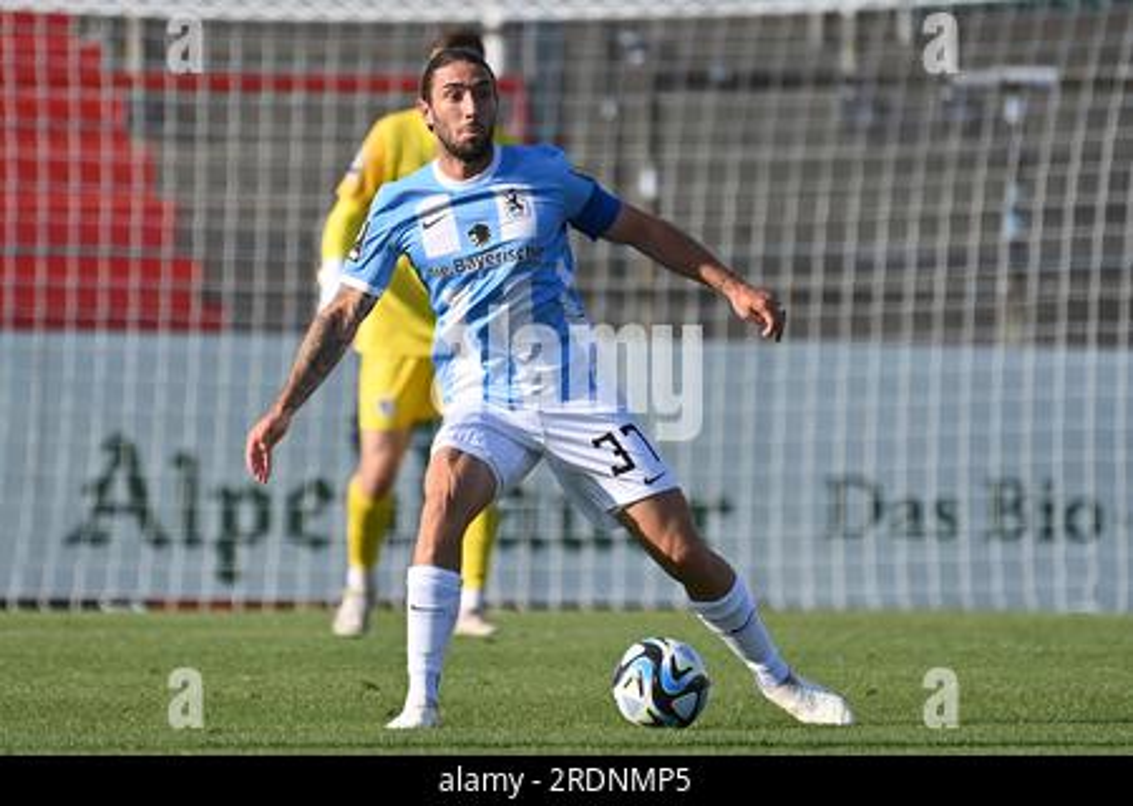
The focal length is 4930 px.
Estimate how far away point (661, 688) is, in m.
13.773
